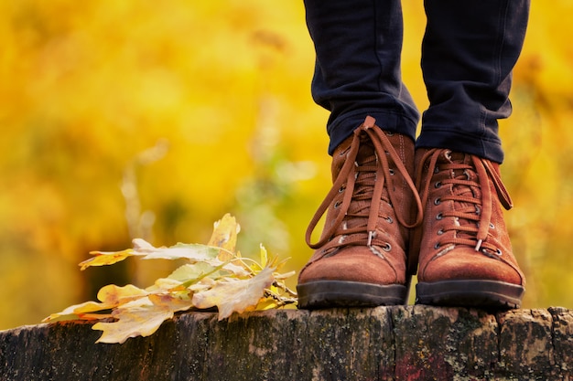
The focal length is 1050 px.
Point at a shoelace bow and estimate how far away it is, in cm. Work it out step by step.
Position in the image: (372, 184)
Opposite edges: (335, 246), (387, 137)
Apparent size = sqrt((387 - 335)^2 + (246 - 137)^2) = 121 px
Physical size ≈ 11.8 cm
Depth = focal length * physical size / apparent size = 1050 * 11.8 / 121 = 102.4 cm
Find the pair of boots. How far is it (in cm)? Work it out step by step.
Position in the image: (410, 228)
Opposite edges: (313, 217), (509, 241)
Apparent size = sqrt((509 - 313)^2 + (241 - 217)^2) = 197 px
Physical size ≈ 18.8 cm
Depth = focal length * physical size / apparent size = 1050 * 18.8 / 197 = 100.2 cm
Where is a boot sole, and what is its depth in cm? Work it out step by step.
Position in the image: (470, 294)
Opposite edges: (416, 292), (523, 295)
Apparent size = sqrt((523 - 416)^2 + (295 - 292)^2) = 107 px
Physical size ≈ 9.4 cm
Depth = focal length * physical size / apparent size = 1050 * 9.4 / 107 = 92.2 cm
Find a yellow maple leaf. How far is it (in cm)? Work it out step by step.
Position in the image: (140, 318)
Opposite edges: (96, 341), (188, 299)
Apparent size = sqrt((188 - 96)^2 + (341 - 299)^2) = 101 px
Physical size ≈ 9.4 cm
Depth = focal length * physical size / apparent size = 1050 * 9.4 / 101 = 97.7 cm
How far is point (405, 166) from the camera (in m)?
1.054
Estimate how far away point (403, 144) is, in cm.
105.7
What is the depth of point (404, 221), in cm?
102.6
